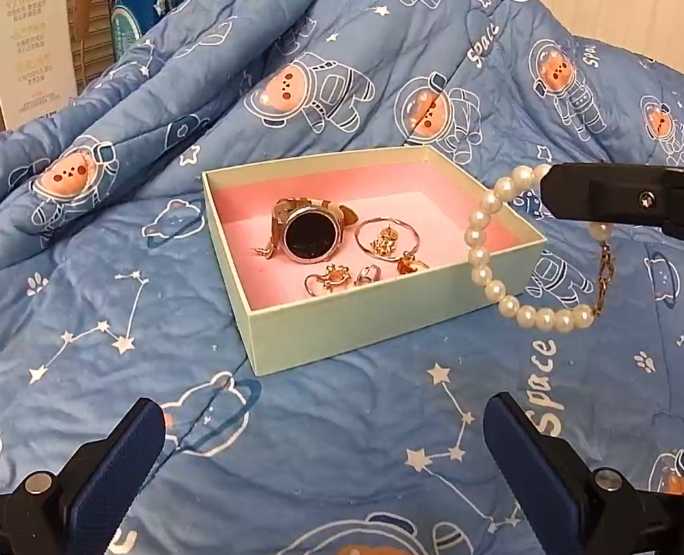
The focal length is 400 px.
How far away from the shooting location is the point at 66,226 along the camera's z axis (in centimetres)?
26.3

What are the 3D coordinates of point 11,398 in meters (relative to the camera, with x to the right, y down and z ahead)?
(-0.172, 0.063, 0.149)

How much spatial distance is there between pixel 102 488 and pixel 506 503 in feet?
0.547

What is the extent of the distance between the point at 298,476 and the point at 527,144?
1.379 ft

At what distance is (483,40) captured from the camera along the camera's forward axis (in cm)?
36.3

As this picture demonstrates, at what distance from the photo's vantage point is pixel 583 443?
0.590 feet

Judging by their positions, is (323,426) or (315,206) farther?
(315,206)

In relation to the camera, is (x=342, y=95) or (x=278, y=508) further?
(x=342, y=95)

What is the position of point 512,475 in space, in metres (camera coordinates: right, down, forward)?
(0.045, 0.051, 0.089)

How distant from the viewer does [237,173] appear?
281mm

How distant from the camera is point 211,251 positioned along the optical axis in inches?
10.79

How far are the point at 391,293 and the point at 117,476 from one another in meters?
0.155

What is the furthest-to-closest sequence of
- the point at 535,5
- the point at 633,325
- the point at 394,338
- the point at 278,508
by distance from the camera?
1. the point at 535,5
2. the point at 633,325
3. the point at 394,338
4. the point at 278,508

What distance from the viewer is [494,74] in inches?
15.03

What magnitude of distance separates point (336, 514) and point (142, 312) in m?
0.157

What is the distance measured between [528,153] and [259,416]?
399 millimetres

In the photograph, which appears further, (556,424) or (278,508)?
(556,424)

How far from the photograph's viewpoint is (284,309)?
17.9cm

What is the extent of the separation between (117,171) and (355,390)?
24.1cm

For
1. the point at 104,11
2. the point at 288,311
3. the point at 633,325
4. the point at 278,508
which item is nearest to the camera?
the point at 278,508

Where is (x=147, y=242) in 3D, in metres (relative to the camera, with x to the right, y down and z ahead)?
(-0.141, -0.026, 0.268)

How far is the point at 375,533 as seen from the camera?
141 millimetres

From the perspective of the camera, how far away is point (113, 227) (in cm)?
27.3
